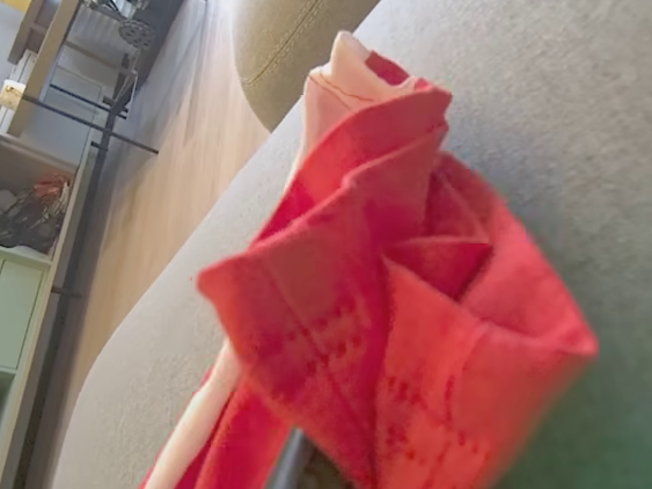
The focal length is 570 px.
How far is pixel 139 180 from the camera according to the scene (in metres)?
2.302

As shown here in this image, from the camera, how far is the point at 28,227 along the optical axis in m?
2.490

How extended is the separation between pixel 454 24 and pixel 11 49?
3.464m

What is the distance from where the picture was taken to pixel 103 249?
2.408m

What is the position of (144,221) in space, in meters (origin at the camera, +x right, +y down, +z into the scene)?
(-0.626, -0.078, 2.046)

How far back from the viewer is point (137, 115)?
2776 millimetres

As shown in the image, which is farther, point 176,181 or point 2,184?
point 2,184

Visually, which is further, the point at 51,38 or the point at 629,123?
the point at 51,38

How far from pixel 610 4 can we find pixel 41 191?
279.2 centimetres

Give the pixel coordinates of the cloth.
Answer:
[398,308]

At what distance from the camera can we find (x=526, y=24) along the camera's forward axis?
0.466 feet

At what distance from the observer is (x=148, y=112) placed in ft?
8.444

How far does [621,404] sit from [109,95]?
130.07 inches

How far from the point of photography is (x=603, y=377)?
0.094 meters

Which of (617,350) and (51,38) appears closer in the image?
(617,350)

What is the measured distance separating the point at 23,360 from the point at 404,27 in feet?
7.123

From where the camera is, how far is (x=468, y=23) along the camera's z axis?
16.4cm

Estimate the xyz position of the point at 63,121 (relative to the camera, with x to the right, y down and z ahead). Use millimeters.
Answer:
(-1169, -551, 2674)
